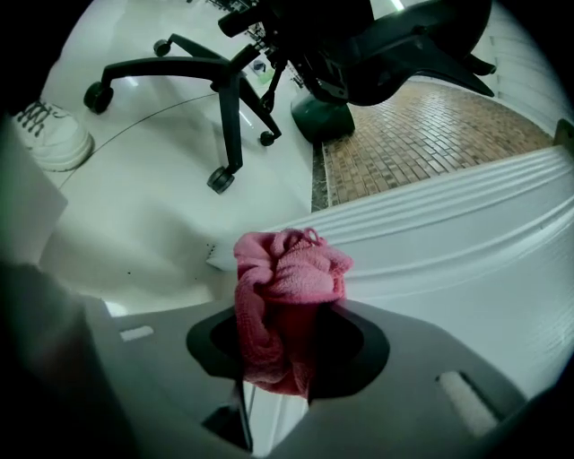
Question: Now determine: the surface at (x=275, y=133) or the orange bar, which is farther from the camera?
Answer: no orange bar in view

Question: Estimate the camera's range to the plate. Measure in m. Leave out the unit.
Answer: no plate visible

